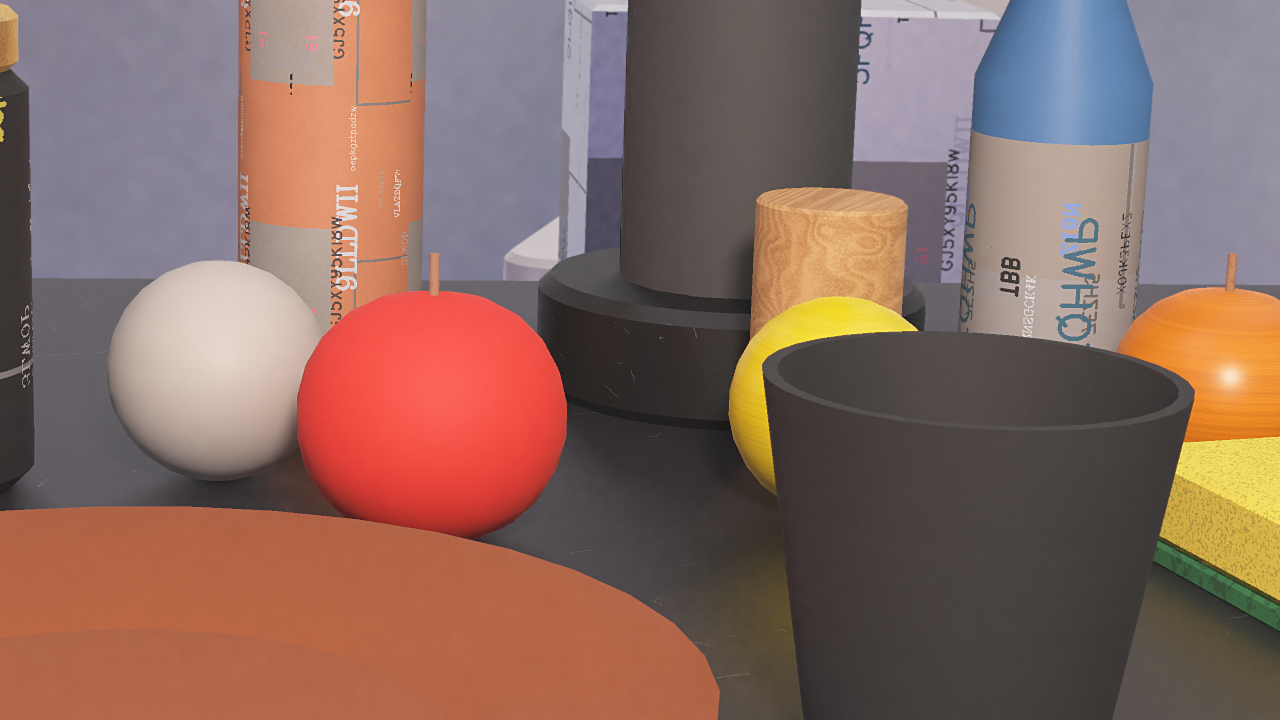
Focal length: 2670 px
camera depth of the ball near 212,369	26.6in
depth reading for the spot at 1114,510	19.2in
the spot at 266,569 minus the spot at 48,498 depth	-3.6in
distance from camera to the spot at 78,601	22.9in
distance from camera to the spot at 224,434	26.8in
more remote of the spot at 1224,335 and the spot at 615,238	the spot at 615,238
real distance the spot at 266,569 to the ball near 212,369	3.8in
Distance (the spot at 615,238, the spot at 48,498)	43.4in
